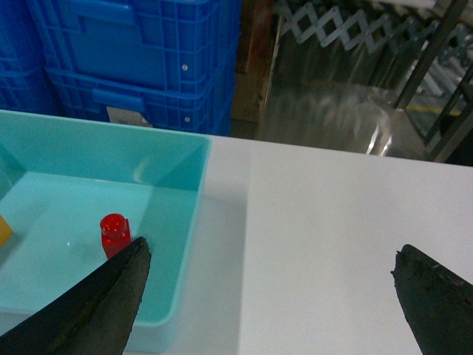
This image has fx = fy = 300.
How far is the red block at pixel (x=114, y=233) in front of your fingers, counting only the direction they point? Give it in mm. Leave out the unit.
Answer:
175
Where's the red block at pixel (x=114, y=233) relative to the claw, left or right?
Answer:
left
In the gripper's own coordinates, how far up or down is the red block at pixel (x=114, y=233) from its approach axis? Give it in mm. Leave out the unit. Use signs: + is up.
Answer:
-139
